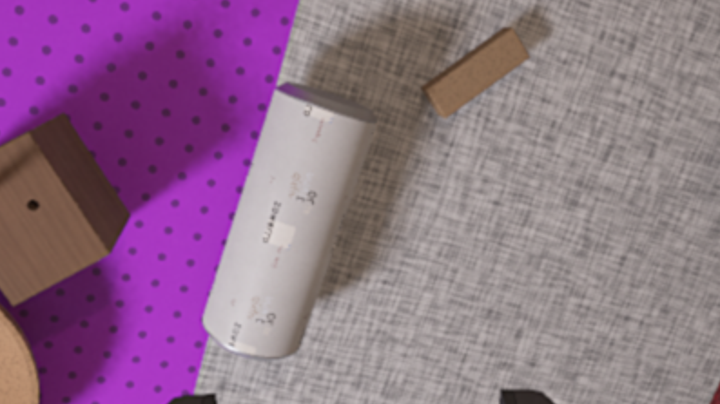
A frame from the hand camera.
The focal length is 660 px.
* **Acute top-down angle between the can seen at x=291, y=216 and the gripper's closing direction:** 70°
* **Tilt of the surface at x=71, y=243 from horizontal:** 0°
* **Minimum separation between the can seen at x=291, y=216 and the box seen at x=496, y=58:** 0.033 meters
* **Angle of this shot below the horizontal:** 71°
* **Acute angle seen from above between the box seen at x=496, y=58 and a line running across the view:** 35°
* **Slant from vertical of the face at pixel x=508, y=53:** 90°
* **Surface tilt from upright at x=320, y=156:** 89°
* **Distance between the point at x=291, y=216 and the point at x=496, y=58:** 0.138 meters
